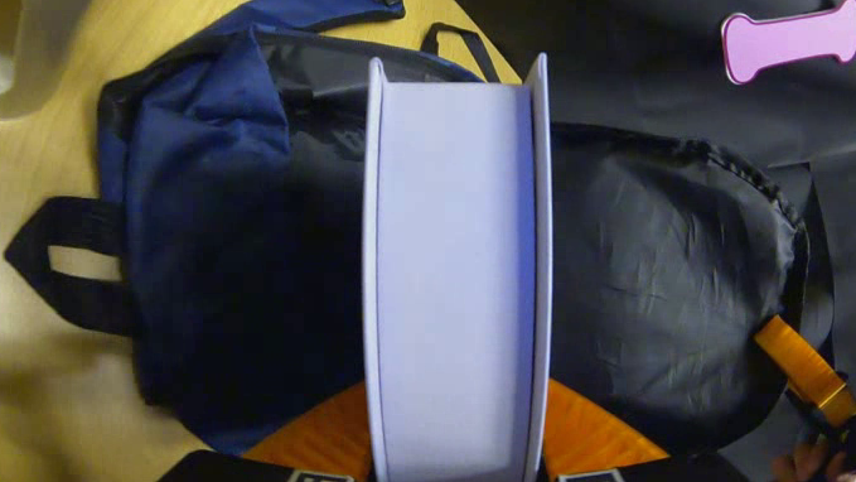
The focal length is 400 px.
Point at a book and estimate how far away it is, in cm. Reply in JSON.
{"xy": [455, 278], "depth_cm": 9.2}
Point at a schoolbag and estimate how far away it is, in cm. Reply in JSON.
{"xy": [212, 213], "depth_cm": 15.0}
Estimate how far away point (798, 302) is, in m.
0.19
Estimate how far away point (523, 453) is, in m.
0.09
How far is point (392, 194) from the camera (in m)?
0.09
